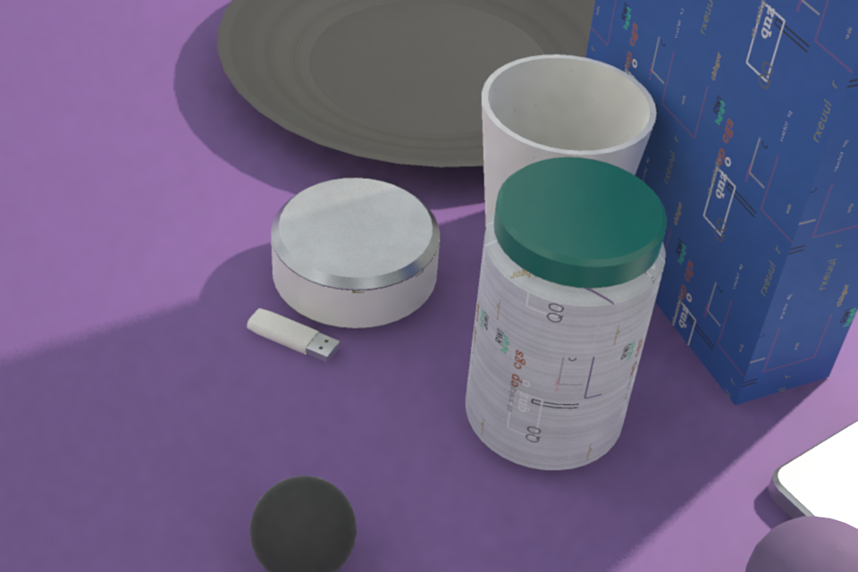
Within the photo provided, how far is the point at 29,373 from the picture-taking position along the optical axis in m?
0.557

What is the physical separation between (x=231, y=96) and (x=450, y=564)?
0.357 m

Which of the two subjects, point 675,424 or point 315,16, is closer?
point 675,424

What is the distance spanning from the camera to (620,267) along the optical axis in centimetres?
44.9

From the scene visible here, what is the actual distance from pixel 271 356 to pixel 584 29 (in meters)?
0.346

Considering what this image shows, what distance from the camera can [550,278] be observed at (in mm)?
453

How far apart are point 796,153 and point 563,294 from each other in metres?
0.115

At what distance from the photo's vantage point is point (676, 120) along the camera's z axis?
1.829 feet

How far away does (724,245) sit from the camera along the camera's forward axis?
0.543 meters

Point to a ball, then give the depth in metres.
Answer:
[303,526], 0.455 metres

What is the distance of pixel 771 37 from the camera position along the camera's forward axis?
18.80 inches

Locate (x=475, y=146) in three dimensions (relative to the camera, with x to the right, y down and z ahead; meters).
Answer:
(0.027, -0.081, 0.688)

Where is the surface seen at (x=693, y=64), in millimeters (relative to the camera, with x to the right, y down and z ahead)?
(119, -100, 534)

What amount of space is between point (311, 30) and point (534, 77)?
24.1cm

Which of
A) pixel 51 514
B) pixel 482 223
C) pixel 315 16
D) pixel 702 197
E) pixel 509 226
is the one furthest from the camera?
pixel 315 16

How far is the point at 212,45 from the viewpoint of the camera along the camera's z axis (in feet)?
2.533

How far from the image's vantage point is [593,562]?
0.498m

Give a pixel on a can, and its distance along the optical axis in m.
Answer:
(355, 253), 0.579 m

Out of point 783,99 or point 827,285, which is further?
point 827,285
